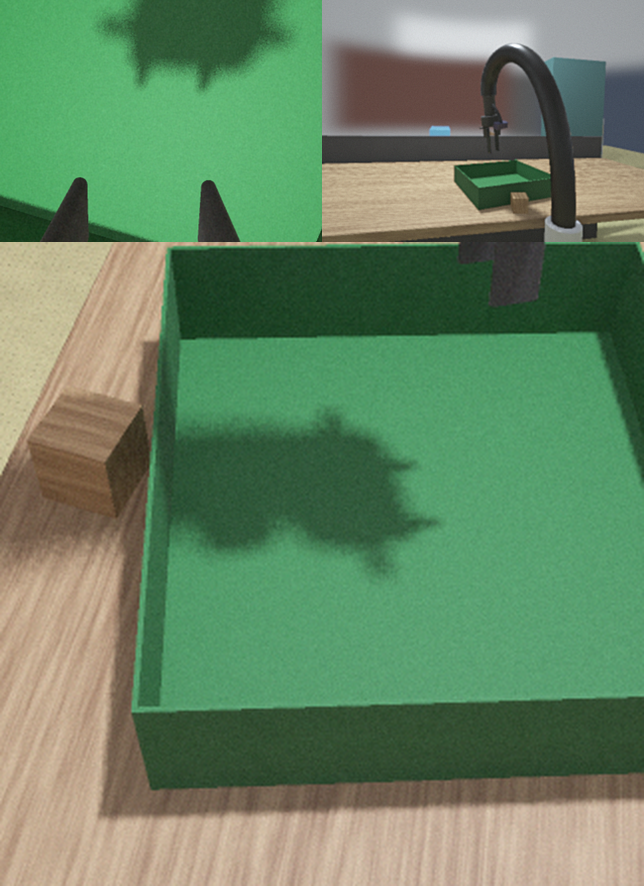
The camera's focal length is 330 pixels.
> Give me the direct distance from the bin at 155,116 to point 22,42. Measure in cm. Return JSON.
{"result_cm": 11.2}
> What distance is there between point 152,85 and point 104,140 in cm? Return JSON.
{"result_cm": 5.7}
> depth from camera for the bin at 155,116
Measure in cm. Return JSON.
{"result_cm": 24.4}
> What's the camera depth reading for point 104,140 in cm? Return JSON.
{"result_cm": 25.3}
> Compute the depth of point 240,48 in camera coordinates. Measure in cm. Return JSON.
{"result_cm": 22.6}
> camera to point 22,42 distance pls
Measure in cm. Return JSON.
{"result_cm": 24.2}
